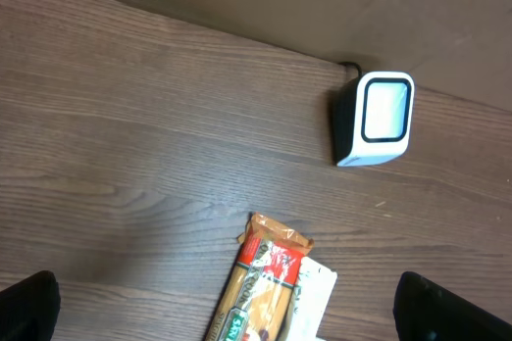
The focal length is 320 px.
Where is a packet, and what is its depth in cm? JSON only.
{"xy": [250, 314], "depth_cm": 40.1}
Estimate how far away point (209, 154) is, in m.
0.449
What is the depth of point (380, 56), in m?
0.482
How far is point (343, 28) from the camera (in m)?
0.436
